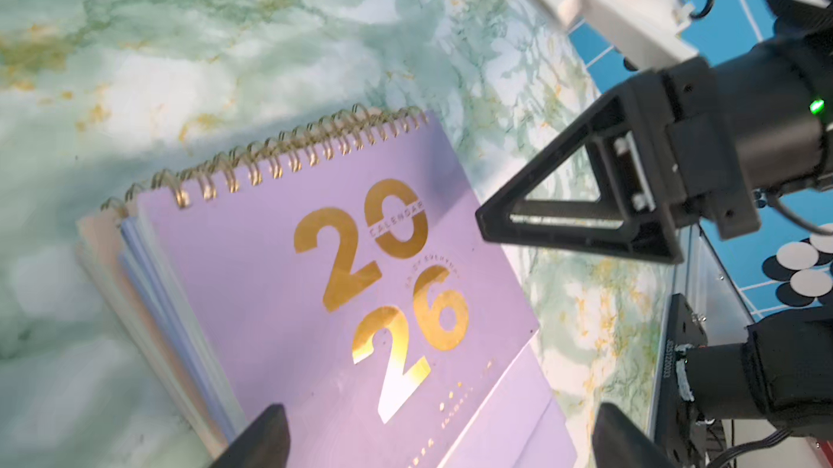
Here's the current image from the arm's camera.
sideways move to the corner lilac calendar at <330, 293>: left by 0.04 metres
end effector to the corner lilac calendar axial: 0.06 metres
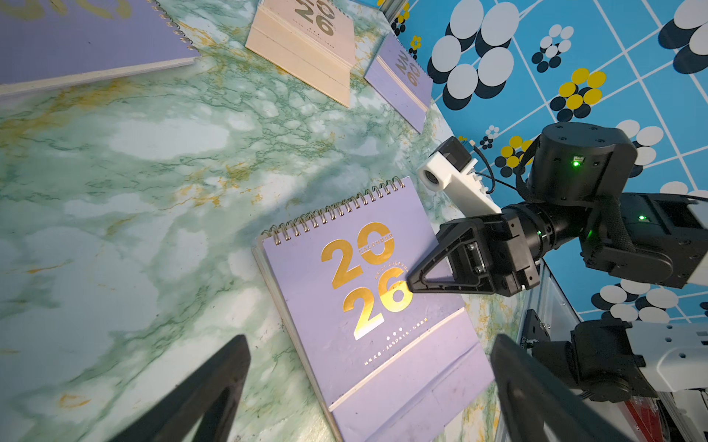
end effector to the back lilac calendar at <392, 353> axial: 0.08 metres
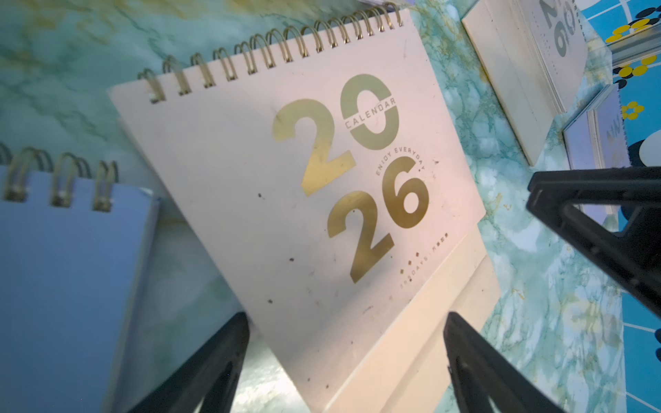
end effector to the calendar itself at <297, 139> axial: 0.04 metres
